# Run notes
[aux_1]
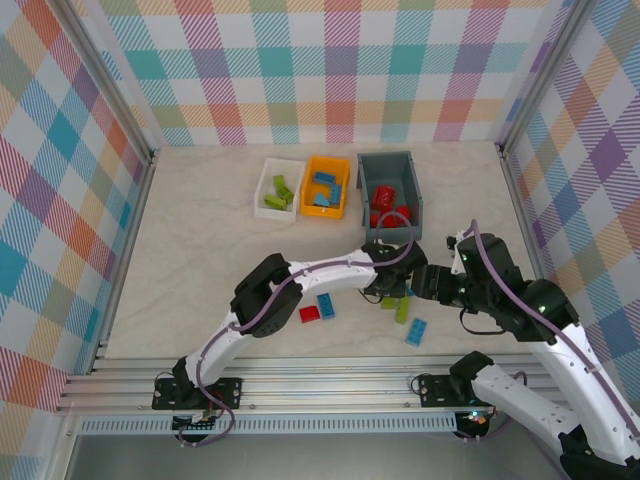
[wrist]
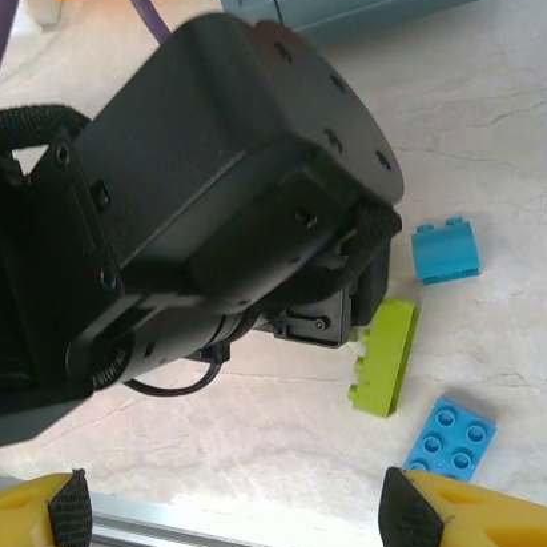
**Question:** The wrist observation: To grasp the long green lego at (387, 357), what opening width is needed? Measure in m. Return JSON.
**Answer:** {"estimate_m": 0.026}

